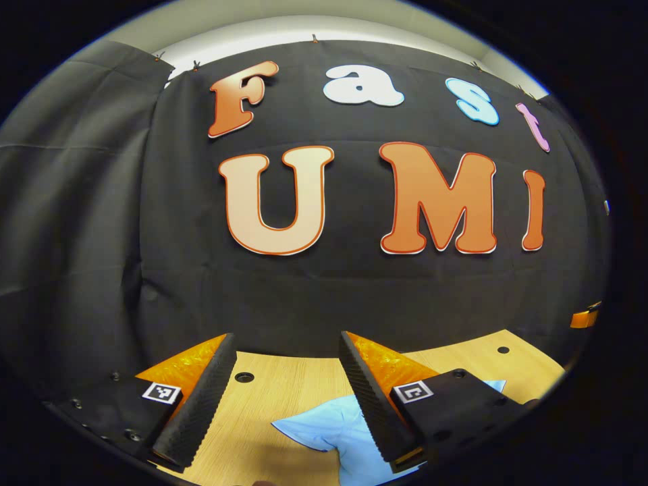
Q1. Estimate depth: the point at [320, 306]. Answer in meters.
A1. ~0.579 m.

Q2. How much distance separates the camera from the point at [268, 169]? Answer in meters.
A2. ~0.566 m.

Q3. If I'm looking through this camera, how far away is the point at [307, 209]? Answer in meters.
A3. ~0.555 m.

